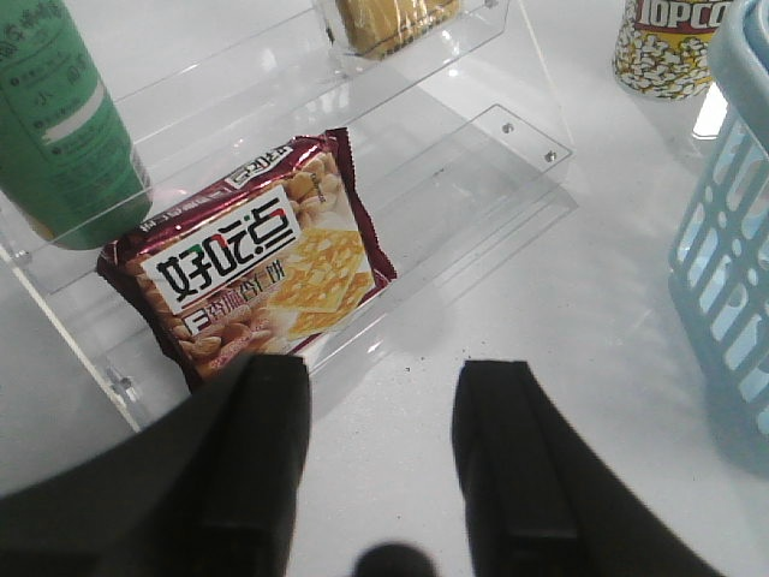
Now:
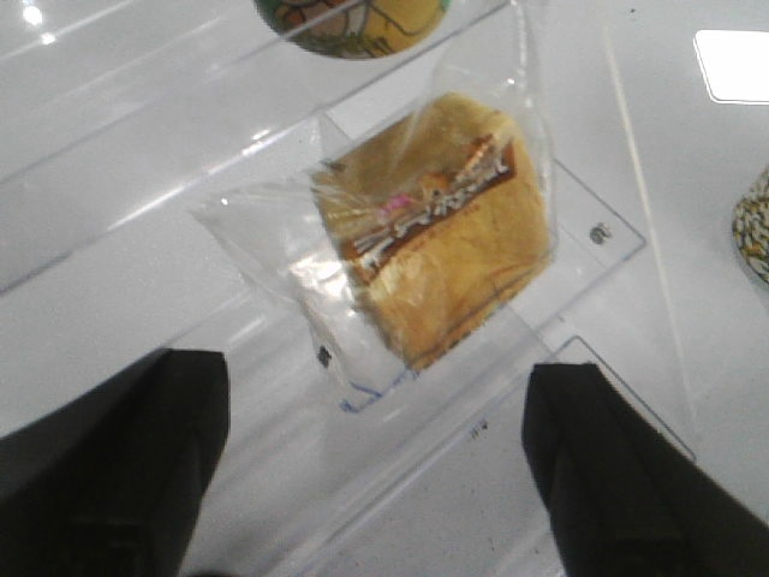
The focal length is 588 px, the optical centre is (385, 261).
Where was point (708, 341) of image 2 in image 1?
[594, 124]
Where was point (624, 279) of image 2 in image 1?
[537, 97]
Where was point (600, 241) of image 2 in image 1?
[491, 5]
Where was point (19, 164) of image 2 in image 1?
[120, 63]
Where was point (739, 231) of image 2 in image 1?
[614, 61]
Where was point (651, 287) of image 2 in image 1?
[556, 100]
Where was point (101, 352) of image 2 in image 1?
[185, 151]
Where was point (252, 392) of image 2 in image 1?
hidden
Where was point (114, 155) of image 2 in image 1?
[184, 54]
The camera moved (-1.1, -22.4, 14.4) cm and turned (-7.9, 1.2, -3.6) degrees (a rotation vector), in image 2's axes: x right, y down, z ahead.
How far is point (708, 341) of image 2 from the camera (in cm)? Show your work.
In image 1: (594, 124)
Lens distortion: small
Corrected for the turn = (594, 124) rotated by (7.9, -1.2, 3.6) degrees = (600, 50)
Parallax in y = 50 - 341 = -291 px
Pixels from centre = 50 - 261 = -211 px
Depth = (focal length * move down - pixels from centre * move ahead) / parallax = (588 * (-22.4) - (-211) * 14.4) / (-291) = (-13171.2 - (-3038.4)) / (-291) = -10132.8 / (-291) = 34.8 cm
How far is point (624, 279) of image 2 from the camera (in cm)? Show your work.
In image 1: (537, 97)
Lens distortion: small
Corrected for the turn = (537, 97) rotated by (7.9, -1.2, 3.6) degrees = (544, 17)
Parallax in y = 17 - 279 = -262 px
Pixels from centre = 17 - 261 = -244 px
Depth = (focal length * move down - pixels from centre * move ahead) / parallax = (588 * (-22.4) - (-244) * 14.4) / (-262) = (-13171.2 - (-3513.6)) / (-262) = -9657.6 / (-262) = 36.9 cm
